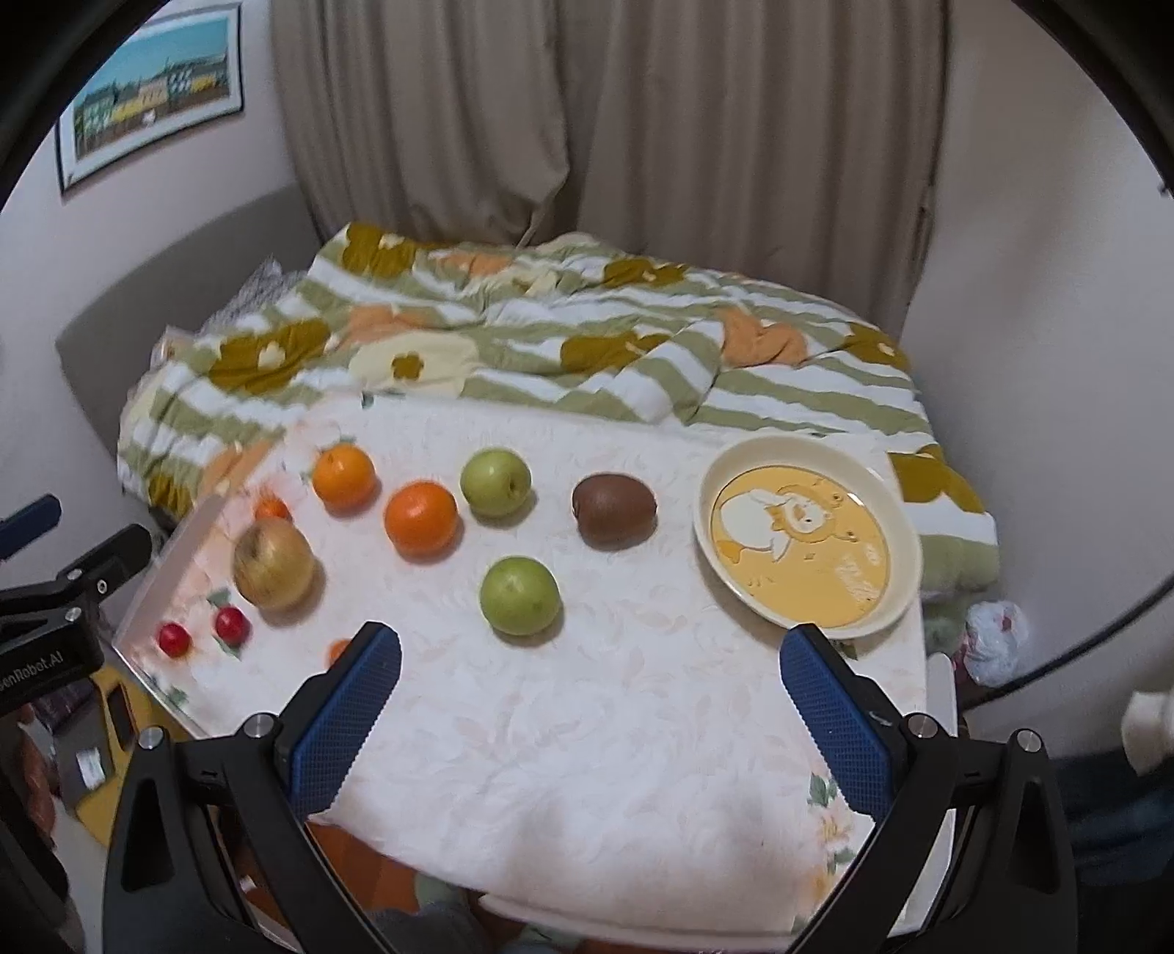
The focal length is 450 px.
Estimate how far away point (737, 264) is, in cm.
125.3
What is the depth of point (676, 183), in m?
1.12
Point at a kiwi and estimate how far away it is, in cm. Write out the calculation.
Position in the image: (613, 508)
Edge pixels: (572, 510), (656, 510)
Size in the image = 656 - 572 = 84 px
Physical size ≈ 6.2 cm
Depth = focal length × physical size / size in the image = 450 × 6.2 / 84 = 33.2 cm
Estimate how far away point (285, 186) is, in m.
1.06
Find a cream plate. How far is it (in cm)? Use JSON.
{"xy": [800, 528], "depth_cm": 34.6}
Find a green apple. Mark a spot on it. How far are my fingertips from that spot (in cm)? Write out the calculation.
Where the fingertips would meet: pixel (592, 626), depth ≈ 12.9 cm
Green apple: pixel (495, 478), depth ≈ 33.1 cm
Forward = object depth - fingertip depth = 33.1 - 12.9 = 20.2 cm
Right of the fingertips ≈ -7.0 cm
Down from the fingertips ≈ -5.4 cm
Total distance = √(forward² + right² + down²) = √(20.2² + (-7.0)² + (-5.4)²) = 22.0 cm
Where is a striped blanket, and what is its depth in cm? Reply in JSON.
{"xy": [580, 326], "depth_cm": 92.7}
